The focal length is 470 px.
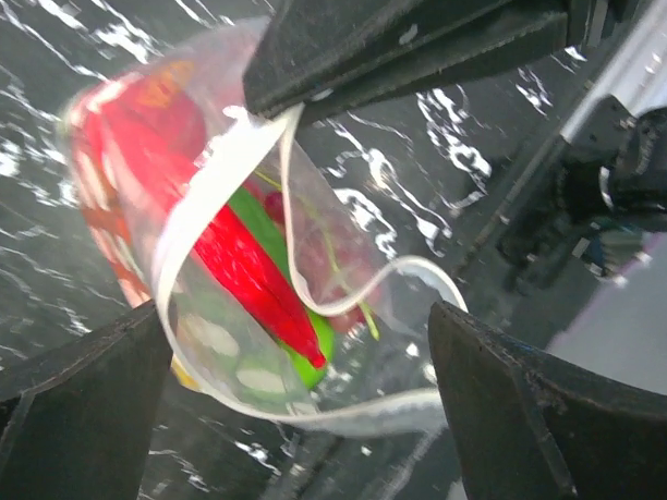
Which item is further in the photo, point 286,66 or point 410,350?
point 410,350

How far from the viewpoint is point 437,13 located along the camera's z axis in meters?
0.104

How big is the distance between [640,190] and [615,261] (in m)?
0.151

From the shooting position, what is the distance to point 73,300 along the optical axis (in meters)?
0.342

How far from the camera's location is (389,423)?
41.9cm

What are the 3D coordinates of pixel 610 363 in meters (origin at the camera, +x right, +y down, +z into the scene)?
(0.282, 0.116, 0.491)

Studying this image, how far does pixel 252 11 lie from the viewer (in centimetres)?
38.2

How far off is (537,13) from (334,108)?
5.5 centimetres

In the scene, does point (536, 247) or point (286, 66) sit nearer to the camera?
point (286, 66)

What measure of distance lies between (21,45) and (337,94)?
32.5 centimetres

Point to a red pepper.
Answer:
[245,271]

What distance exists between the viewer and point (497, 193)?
0.451m

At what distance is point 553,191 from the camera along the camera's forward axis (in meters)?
0.460

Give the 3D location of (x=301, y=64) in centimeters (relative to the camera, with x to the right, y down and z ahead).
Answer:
(-0.8, -4.6, 11.6)

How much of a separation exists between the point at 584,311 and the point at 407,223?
0.694ft

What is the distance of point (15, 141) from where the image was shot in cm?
33.0

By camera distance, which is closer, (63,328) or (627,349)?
(63,328)

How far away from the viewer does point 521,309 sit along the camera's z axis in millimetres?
458
